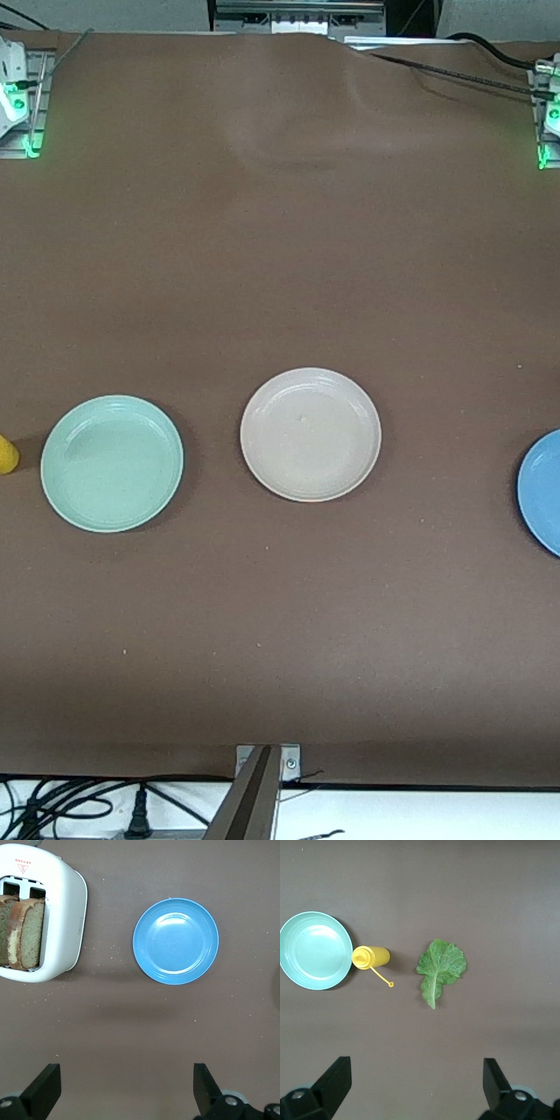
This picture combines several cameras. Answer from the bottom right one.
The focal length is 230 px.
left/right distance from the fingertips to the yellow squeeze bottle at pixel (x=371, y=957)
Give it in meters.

0.110 m left

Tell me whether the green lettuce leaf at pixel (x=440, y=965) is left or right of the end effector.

right

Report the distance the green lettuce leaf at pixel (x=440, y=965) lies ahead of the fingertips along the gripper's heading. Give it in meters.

0.418 m

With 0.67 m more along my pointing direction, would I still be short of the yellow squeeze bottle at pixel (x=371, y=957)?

no

